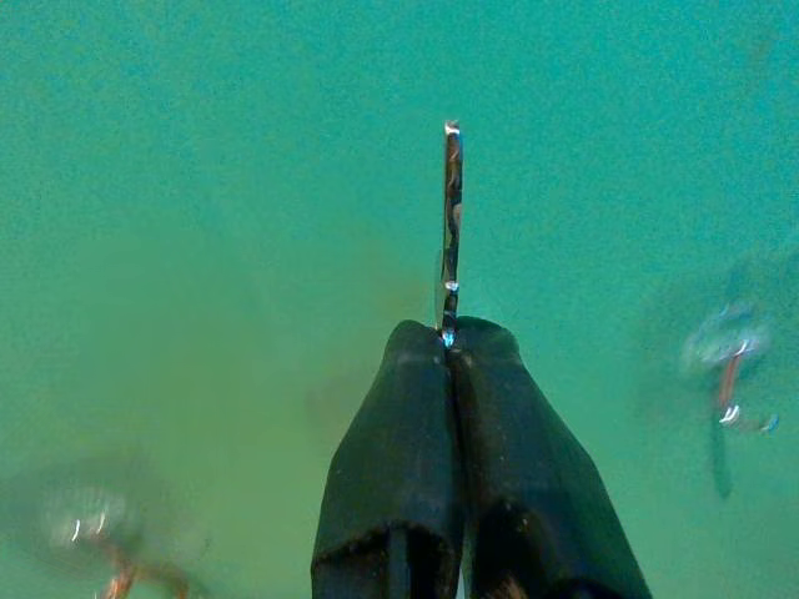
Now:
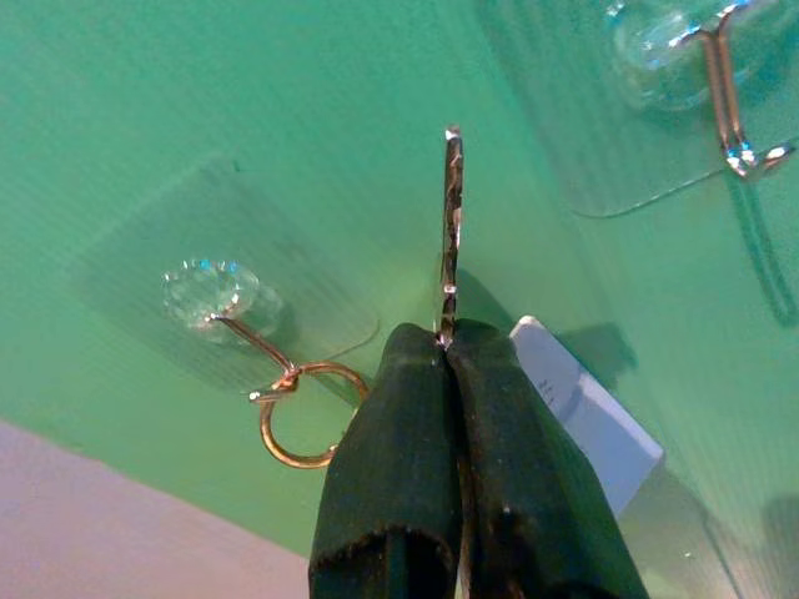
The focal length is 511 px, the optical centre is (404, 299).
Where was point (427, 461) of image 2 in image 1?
on the gripper
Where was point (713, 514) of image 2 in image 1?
out of view
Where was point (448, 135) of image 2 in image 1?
moved
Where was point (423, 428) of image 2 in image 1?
on the gripper
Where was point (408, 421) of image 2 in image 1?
on the gripper
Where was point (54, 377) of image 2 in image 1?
out of view
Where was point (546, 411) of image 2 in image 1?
on the gripper
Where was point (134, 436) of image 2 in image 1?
out of view
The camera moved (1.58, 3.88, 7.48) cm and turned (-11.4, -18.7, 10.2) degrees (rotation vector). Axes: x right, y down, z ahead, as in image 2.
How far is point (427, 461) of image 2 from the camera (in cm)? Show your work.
In image 1: it moves with the camera, so can't triangulate
Depth ≈ 6.2 cm
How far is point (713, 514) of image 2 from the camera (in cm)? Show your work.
In image 1: out of view, so can't triangulate
Depth ≈ 19.5 cm
